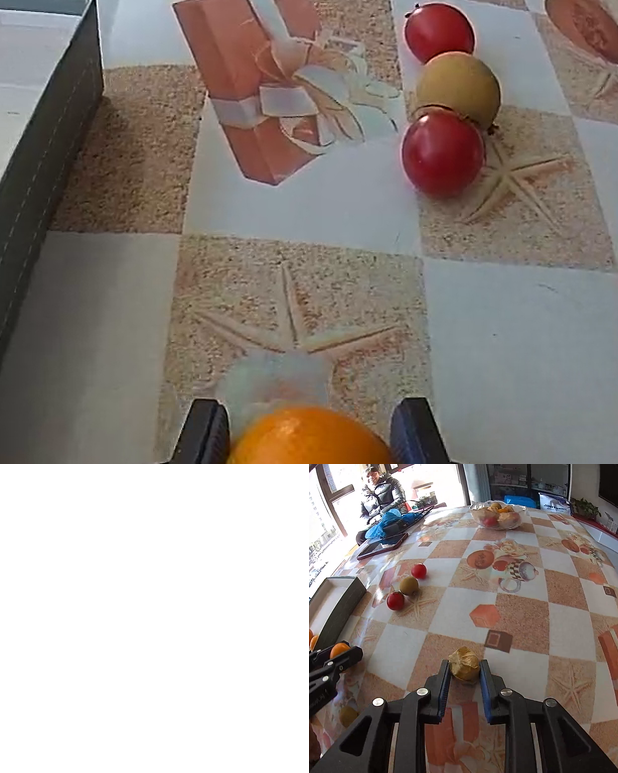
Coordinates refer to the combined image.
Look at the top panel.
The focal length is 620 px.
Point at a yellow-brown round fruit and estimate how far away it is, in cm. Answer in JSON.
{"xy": [459, 90], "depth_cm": 17.2}
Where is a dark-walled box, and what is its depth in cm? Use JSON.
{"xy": [1, 221], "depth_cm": 11.7}
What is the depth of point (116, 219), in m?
0.157
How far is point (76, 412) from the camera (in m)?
0.128
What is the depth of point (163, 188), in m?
0.164
